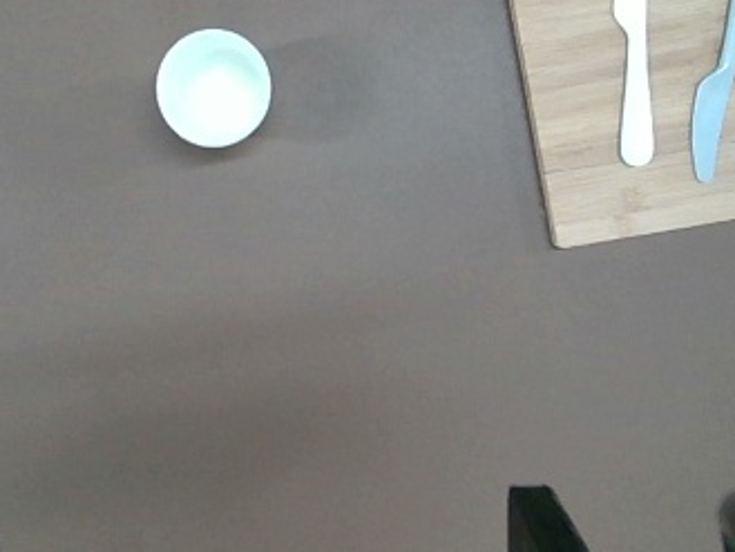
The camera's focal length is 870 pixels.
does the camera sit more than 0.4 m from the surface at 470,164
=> yes
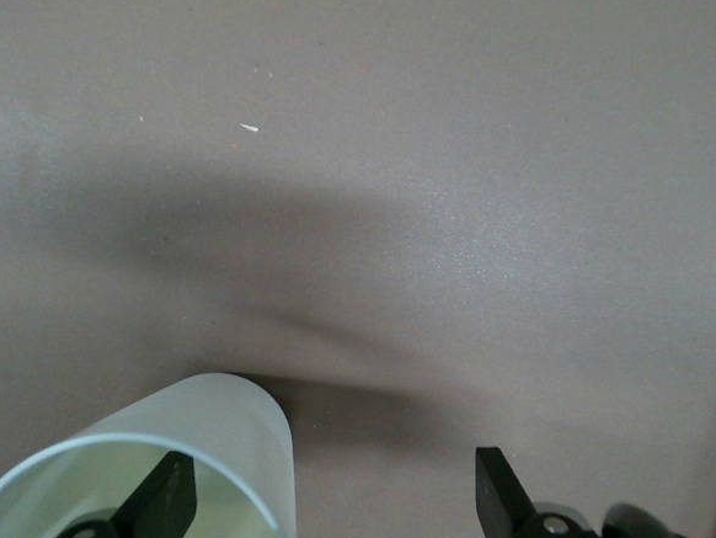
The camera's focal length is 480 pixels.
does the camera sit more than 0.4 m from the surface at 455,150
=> no
